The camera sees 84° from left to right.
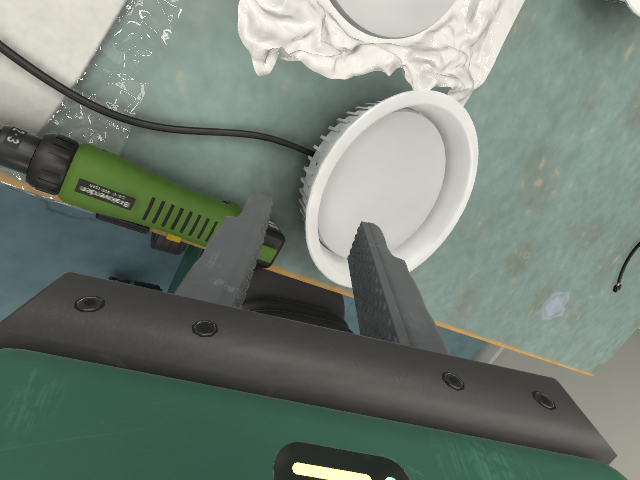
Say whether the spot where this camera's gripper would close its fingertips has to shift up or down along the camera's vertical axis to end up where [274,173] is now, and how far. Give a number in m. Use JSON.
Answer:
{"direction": "up", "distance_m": 0.047}

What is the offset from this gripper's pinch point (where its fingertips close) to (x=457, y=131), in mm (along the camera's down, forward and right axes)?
(-81, 95, 113)

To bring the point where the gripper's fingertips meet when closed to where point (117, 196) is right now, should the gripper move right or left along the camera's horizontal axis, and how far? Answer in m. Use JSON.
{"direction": "left", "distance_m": 0.115}

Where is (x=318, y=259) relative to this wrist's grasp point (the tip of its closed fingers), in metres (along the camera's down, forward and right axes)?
(0.020, 0.082, 0.003)

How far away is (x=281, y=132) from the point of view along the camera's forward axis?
0.878ft

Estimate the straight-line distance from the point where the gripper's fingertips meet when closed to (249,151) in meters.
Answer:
0.111

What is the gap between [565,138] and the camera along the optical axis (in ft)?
1.304

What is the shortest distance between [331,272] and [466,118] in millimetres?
156

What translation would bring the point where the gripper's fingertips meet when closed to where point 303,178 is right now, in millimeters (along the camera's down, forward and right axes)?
(-42, 89, -8)

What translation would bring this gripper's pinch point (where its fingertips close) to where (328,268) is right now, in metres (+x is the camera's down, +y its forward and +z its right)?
(0.028, 0.092, 0.011)

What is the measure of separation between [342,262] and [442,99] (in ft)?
0.487

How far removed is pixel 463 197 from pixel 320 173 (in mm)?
154

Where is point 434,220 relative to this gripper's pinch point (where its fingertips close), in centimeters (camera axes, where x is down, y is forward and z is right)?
(-1.3, 15.0, 11.2)

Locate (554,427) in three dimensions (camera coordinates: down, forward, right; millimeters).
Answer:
(36, 68, 45)

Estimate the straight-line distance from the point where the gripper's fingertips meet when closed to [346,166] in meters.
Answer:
0.093

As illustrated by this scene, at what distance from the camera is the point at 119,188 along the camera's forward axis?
209mm

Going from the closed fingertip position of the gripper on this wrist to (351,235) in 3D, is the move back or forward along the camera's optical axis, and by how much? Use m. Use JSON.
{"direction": "forward", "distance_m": 0.114}

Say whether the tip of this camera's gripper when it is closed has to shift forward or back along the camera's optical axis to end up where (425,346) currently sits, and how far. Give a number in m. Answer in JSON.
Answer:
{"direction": "back", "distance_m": 0.087}

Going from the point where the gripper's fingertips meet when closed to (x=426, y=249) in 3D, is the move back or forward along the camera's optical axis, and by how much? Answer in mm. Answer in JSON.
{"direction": "forward", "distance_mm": 146}

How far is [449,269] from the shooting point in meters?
0.424
